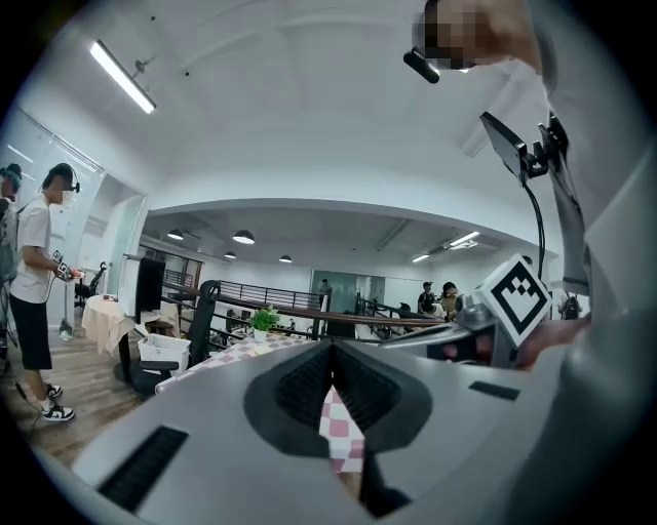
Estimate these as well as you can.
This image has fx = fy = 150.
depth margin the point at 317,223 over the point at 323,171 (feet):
9.7
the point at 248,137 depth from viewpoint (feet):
6.2
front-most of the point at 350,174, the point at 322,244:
point at 350,174
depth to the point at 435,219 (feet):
5.2
